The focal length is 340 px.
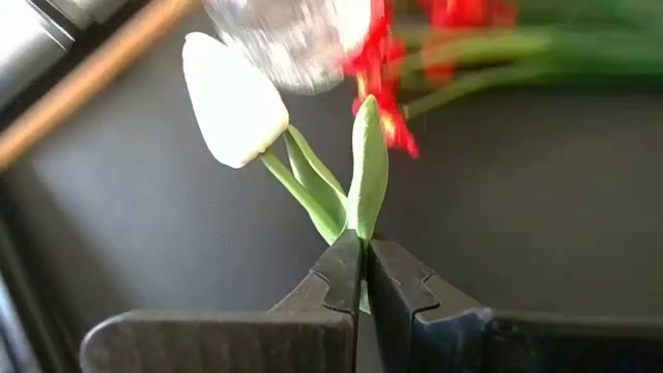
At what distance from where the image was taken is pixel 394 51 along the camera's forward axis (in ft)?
0.506

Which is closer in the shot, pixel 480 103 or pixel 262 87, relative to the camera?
pixel 262 87

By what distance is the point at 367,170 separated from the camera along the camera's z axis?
10.7cm

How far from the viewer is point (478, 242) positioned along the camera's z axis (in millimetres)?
162

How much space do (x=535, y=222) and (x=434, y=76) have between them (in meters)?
0.085

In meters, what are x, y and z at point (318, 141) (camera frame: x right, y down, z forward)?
(-0.008, -0.027, 0.188)

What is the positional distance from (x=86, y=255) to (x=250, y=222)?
10.7 cm

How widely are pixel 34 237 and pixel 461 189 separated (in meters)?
0.258

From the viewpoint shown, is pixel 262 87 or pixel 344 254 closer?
pixel 344 254

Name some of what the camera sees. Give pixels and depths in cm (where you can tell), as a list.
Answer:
- clear glass vase (291, 36)
- white tulip (233, 98): 10.8 cm

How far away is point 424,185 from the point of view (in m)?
0.172

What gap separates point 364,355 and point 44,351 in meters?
0.176

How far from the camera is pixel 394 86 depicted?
0.161 metres

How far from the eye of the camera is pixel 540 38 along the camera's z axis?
154 millimetres

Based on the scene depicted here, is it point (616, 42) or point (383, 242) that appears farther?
point (616, 42)

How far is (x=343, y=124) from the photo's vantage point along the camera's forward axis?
18.7 centimetres

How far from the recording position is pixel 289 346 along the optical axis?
0.035 m

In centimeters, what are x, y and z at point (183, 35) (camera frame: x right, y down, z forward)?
(-10.0, -10.2, 22.2)
